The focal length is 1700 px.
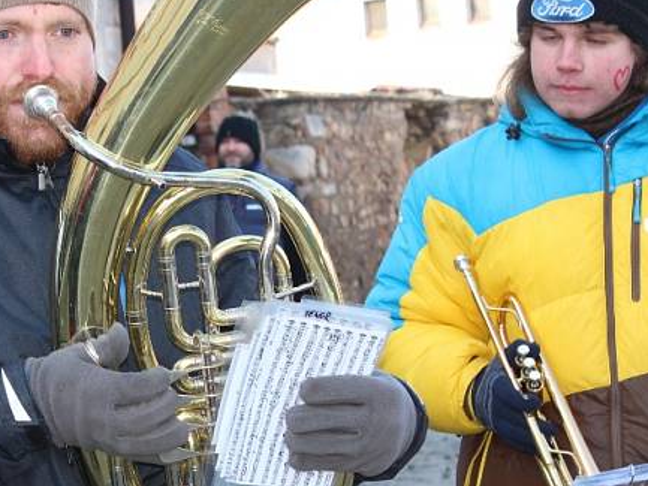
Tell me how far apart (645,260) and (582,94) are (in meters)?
0.33

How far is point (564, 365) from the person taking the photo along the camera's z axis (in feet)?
9.87

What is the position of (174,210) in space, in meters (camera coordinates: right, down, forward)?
(-0.20, -0.04, 2.31)

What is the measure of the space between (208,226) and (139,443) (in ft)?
1.37

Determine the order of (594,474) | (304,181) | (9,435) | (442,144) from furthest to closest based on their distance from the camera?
(442,144)
(304,181)
(594,474)
(9,435)

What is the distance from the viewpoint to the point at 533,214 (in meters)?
3.06

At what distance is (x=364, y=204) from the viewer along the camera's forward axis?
46.1 feet

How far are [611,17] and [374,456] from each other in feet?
3.80

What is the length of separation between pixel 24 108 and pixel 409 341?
1108mm

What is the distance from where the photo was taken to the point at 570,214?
3.04 m

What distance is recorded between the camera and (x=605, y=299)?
118 inches

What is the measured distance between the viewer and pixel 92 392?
2100mm

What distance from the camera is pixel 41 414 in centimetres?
214

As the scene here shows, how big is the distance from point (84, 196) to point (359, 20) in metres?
35.5

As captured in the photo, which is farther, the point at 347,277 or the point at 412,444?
the point at 347,277

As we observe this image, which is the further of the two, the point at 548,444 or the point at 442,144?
the point at 442,144

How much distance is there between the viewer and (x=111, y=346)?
2.19m

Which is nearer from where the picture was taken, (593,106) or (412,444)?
(412,444)

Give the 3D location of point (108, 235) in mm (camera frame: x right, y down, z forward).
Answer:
(-289, -10, 2273)

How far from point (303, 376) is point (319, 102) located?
37.0 feet

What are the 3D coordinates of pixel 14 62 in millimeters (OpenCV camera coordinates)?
(-430, -252, 2352)

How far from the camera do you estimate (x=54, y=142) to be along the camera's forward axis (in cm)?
233

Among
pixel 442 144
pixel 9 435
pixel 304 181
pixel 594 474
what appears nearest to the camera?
pixel 9 435
